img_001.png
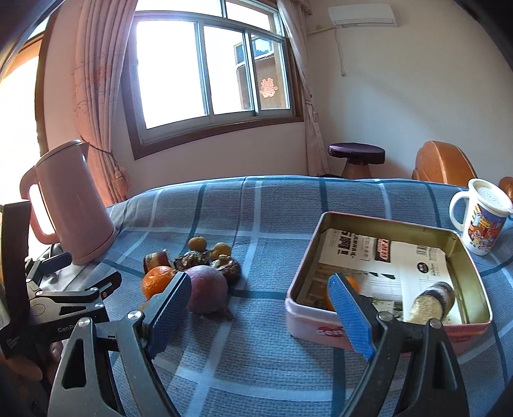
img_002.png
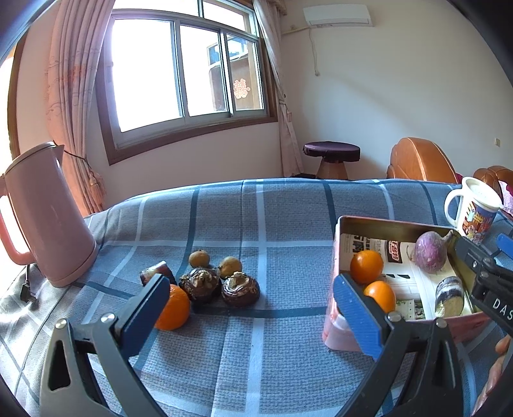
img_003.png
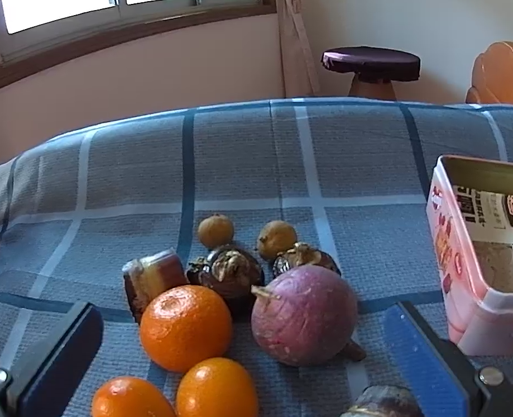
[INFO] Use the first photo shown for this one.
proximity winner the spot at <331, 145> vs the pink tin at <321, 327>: The pink tin at <321, 327>
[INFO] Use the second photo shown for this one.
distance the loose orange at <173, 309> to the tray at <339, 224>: 195 millimetres
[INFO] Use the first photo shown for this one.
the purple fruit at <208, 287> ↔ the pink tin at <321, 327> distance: 99 millimetres
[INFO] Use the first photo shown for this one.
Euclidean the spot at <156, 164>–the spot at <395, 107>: 2377 millimetres
